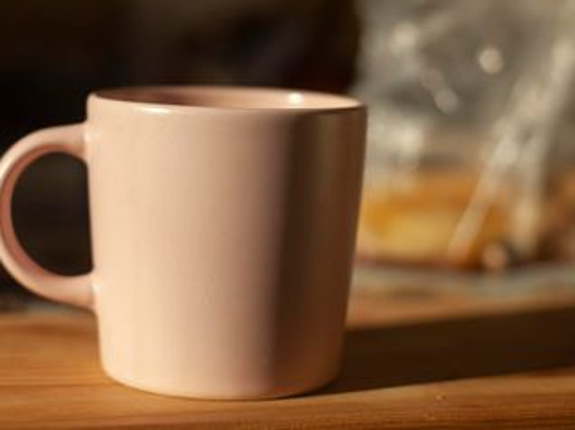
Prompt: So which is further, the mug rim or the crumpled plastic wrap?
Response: The crumpled plastic wrap

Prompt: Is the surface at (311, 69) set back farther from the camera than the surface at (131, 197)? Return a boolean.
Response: True

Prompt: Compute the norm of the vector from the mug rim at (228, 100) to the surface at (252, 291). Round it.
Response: 9 cm

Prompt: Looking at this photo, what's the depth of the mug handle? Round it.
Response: 59 cm

